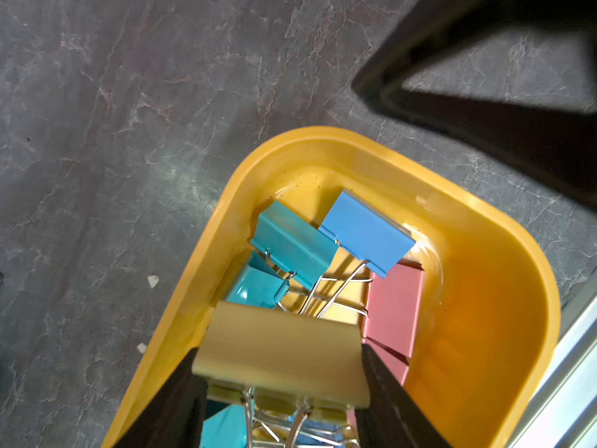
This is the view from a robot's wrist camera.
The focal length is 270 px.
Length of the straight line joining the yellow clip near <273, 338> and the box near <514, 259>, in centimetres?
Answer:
12.3 centimetres
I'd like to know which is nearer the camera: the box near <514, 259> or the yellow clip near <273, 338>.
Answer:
The yellow clip
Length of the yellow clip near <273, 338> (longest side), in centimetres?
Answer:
4.9 centimetres
